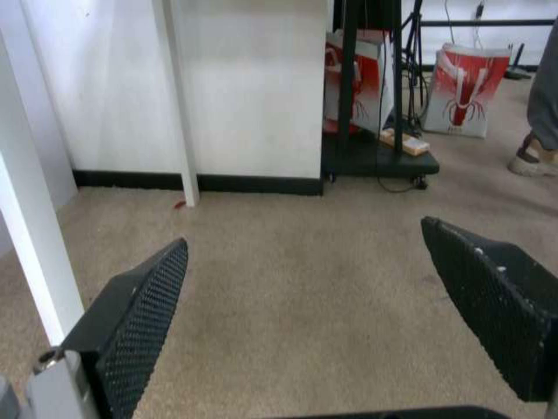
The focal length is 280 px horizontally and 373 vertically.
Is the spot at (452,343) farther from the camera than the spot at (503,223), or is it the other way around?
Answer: The spot at (503,223).
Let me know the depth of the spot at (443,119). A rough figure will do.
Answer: 143 cm.
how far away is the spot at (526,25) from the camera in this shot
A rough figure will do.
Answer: 241 cm.
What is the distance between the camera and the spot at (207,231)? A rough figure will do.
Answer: 84 cm.
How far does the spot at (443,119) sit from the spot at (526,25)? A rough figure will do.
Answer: 183 cm.
